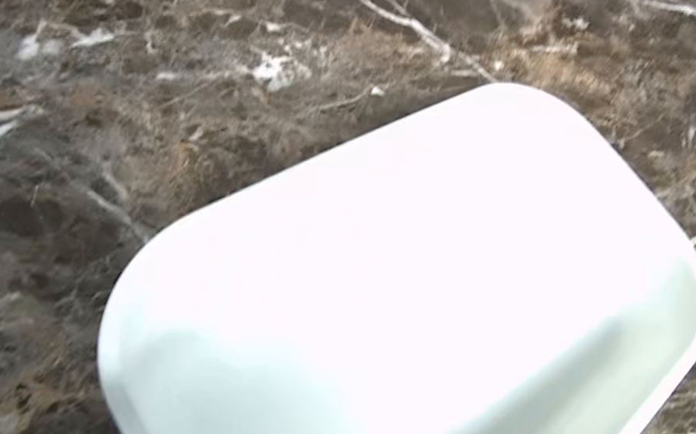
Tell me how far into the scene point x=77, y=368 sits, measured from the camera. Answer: 24.5 cm
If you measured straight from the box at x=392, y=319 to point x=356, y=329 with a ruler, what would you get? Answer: 1.9 cm
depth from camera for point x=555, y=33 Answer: 40.9 cm
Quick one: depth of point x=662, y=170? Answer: 35.0 cm
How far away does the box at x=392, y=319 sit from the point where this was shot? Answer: 26.4 cm
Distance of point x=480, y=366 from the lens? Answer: 25.7 cm
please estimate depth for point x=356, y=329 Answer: 25.9 cm
